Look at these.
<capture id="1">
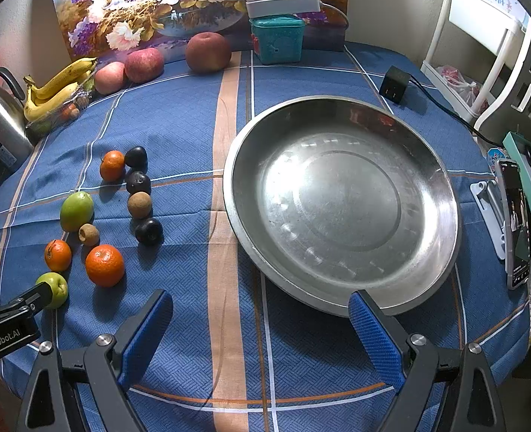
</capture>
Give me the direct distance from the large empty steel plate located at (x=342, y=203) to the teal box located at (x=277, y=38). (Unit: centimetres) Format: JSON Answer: {"value_cm": 29}
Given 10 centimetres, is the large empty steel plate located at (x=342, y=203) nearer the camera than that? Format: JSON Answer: {"value": false}
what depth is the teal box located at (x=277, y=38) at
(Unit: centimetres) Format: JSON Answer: {"value_cm": 29}
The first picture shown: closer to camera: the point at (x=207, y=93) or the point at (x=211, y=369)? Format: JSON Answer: {"value": "point at (x=211, y=369)"}
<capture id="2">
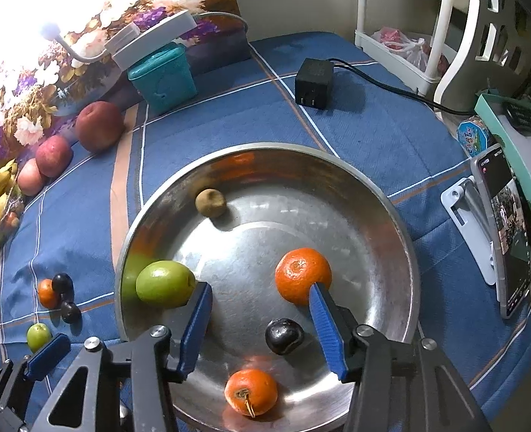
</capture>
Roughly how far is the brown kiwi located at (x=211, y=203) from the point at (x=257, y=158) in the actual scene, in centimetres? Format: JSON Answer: {"value_cm": 6}
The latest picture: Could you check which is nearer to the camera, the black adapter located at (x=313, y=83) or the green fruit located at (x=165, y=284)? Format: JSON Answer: {"value": "green fruit"}
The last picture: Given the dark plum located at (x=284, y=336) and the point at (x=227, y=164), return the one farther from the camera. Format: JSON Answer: {"value": "point at (x=227, y=164)"}
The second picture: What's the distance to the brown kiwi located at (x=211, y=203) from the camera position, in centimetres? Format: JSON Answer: {"value_cm": 19}
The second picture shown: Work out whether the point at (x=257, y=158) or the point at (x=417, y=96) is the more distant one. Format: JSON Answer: {"value": "point at (x=417, y=96)"}
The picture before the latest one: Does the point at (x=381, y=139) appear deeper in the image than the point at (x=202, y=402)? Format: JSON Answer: {"value": true}
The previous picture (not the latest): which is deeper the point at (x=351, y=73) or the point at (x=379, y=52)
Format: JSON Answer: {"value": "point at (x=379, y=52)"}
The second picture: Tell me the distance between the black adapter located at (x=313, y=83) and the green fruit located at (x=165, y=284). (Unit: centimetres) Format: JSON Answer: {"value_cm": 25}
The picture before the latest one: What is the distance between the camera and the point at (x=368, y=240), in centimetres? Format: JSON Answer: {"value_cm": 20}
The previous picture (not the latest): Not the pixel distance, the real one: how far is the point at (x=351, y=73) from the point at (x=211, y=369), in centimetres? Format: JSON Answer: {"value_cm": 46}
